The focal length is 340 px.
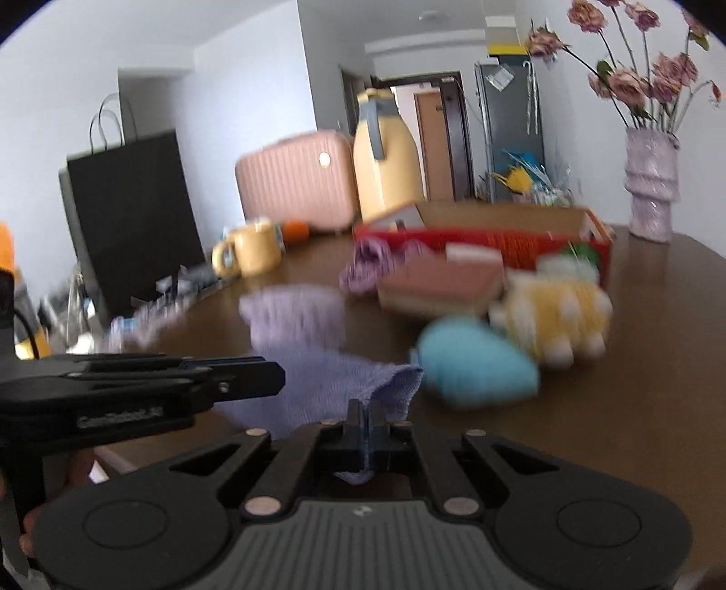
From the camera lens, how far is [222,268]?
0.55 meters

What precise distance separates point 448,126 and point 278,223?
4.32m

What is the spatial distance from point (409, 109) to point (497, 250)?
16.544 ft

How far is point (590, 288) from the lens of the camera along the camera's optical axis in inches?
8.73

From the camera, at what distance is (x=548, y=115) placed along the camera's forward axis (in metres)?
2.03

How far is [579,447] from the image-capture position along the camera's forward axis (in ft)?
0.54

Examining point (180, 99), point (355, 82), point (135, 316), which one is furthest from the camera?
point (355, 82)

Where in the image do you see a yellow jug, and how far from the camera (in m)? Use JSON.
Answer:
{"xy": [386, 159], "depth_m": 0.598}

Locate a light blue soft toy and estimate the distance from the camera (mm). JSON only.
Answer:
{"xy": [472, 363], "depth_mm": 207}

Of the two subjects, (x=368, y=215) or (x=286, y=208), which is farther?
(x=286, y=208)

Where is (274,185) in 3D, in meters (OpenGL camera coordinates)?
(-0.213, 0.338, -0.734)

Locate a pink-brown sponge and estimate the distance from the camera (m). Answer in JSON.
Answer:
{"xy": [440, 286], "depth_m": 0.276}

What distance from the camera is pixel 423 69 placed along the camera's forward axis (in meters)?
3.60

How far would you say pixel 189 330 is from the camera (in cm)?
40.5

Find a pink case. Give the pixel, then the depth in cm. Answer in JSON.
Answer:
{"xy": [295, 182], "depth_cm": 72.0}

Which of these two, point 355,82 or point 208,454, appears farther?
point 355,82

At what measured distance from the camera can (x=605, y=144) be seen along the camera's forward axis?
1078 millimetres

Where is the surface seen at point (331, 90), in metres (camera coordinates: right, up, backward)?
(-0.328, 2.380, -2.768)

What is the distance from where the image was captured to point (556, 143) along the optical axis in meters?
1.97

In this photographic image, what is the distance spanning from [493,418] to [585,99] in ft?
6.19

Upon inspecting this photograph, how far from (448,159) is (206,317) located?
4895 millimetres

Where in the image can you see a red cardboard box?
[490,227]

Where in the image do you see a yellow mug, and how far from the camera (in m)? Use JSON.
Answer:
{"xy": [250, 250], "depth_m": 0.565}
